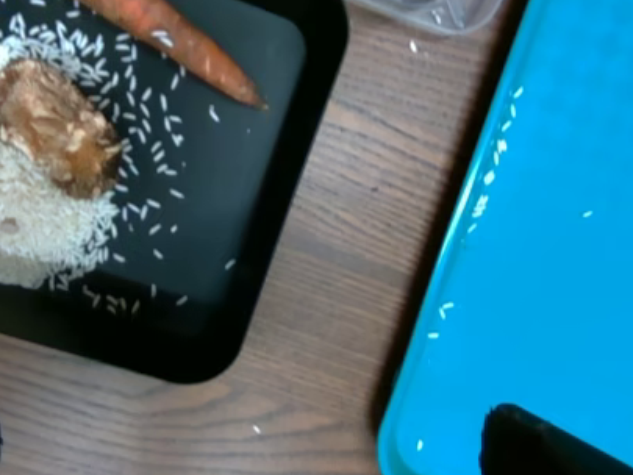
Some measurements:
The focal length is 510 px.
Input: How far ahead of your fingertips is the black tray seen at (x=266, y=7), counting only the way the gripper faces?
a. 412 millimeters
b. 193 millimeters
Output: b
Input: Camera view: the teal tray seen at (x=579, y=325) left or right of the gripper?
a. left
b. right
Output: b
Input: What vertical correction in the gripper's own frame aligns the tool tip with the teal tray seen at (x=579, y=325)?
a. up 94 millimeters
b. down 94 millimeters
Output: b
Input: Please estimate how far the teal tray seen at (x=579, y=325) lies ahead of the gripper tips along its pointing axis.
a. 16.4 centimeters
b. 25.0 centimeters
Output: a
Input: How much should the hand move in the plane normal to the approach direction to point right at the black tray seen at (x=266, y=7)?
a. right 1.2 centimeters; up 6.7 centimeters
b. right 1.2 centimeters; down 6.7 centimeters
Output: a
